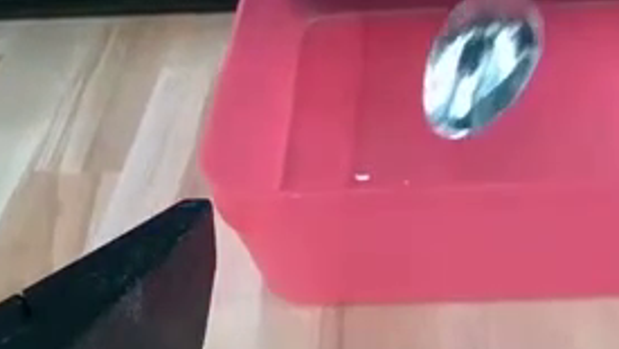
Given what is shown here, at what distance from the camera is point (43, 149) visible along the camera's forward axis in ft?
1.08

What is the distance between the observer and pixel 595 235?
21.4 centimetres

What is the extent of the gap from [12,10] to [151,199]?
0.553 feet

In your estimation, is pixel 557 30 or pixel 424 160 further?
pixel 557 30

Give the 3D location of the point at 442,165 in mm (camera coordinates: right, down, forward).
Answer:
(54, -4, 295)

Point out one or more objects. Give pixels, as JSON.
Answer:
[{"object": "spoon", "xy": [494, 50]}]

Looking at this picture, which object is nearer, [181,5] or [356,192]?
[356,192]

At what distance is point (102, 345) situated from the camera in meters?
0.07

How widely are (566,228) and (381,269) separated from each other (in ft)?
0.19

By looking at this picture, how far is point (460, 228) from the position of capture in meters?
0.21

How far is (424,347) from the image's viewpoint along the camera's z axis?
0.24m

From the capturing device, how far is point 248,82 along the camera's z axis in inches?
10.64

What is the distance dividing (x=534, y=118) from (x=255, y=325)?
145 millimetres

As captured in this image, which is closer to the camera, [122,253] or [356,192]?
[122,253]

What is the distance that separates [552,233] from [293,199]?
7.7 centimetres

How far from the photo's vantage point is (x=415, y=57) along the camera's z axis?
0.34 metres

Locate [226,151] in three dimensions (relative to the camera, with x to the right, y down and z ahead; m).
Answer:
(-0.026, -0.008, 0.238)

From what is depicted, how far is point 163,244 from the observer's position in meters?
0.09
